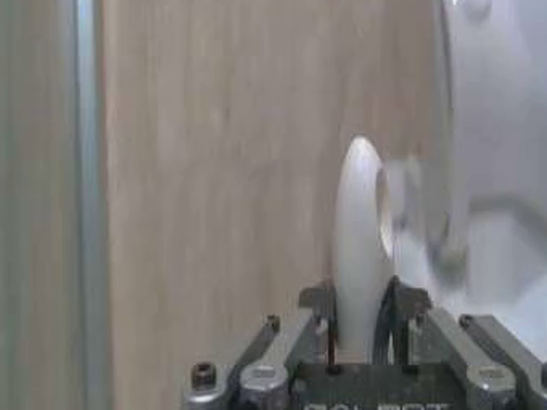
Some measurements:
Given the spot at pixel (430, 251) and the spot at pixel (81, 198), return the one closer to the camera.
The spot at pixel (430, 251)
Please tell me the depth of the spot at pixel (89, 275) as seen from the camera.
30.9 inches
The spot at pixel (179, 53) is how far from the camera?
33.2 inches
How far off is the spot at pixel (163, 7) from whoever took this picture?
33.0 inches
So how far is the spot at pixel (74, 332) from the spot at pixel (179, 53)?
13.4 inches
What's the camera's distance to the spot at pixel (74, 332)?
30.1 inches
distance camera the spot at pixel (525, 114)
20.3 inches
